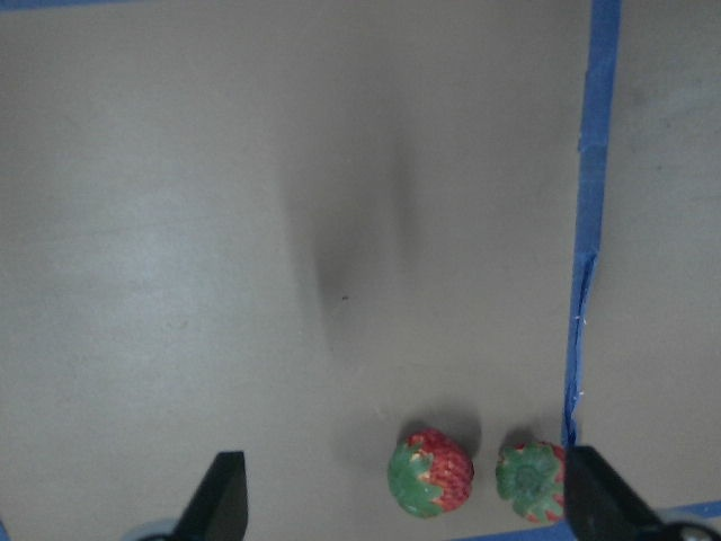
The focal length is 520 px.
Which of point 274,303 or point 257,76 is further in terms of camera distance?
point 274,303

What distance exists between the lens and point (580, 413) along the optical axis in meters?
0.22

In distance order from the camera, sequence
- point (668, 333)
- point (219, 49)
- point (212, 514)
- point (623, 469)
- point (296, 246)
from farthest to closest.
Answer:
point (623, 469), point (668, 333), point (296, 246), point (219, 49), point (212, 514)

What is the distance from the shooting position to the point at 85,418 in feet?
0.65

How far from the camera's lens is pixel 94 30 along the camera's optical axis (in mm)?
157

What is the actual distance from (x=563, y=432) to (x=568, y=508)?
0.08 metres

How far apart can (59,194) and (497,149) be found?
147mm

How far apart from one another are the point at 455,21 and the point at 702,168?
0.345ft

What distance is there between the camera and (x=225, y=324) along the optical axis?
19.2 centimetres

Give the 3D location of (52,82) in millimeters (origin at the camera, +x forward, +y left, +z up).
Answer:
(160, 95, 58)

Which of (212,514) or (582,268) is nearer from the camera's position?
(212,514)

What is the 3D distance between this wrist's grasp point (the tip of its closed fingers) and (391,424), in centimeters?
5.3

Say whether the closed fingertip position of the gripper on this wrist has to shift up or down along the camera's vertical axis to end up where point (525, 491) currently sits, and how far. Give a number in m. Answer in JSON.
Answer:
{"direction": "down", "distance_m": 0.027}

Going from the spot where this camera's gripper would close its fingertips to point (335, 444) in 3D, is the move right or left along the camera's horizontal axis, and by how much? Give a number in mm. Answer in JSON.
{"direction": "left", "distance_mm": 23}

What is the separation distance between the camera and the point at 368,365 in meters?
0.20

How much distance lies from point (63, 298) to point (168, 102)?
7.8cm

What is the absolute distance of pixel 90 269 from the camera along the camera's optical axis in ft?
0.59

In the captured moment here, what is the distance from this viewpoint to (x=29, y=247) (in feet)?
0.58

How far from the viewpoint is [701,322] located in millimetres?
210

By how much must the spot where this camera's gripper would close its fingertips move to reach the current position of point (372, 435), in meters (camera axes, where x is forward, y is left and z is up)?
(0.053, 0.008, -0.009)

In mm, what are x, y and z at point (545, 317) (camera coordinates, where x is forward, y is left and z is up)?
(203, -71, -17)

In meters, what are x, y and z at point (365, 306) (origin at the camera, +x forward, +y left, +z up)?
(0.194, -0.001, -0.012)

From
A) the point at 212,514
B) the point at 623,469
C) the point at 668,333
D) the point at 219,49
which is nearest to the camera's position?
the point at 212,514

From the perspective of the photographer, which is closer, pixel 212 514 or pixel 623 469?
pixel 212 514

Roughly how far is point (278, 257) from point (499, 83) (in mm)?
95

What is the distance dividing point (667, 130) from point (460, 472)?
0.14 m

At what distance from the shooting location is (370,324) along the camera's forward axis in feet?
0.65
